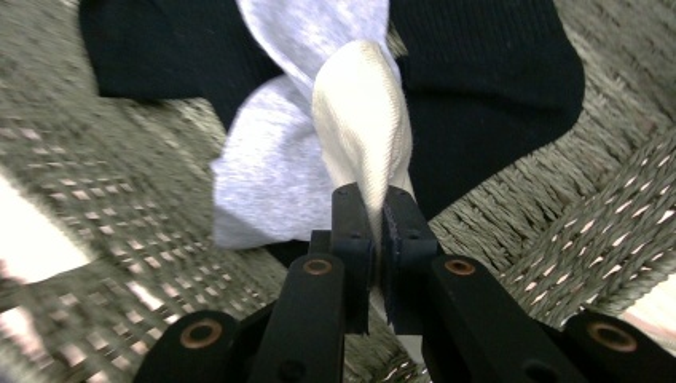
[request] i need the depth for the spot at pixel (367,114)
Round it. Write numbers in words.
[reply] Ten centimetres.
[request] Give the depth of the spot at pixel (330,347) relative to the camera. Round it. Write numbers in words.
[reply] Five centimetres.
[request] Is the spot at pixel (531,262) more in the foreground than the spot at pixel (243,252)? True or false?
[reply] True.
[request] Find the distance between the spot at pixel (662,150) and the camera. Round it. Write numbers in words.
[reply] Sixteen centimetres.
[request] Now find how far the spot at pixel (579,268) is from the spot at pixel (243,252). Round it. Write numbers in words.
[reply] Seventeen centimetres.
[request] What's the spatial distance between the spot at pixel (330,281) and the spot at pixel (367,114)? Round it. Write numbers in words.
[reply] Five centimetres.
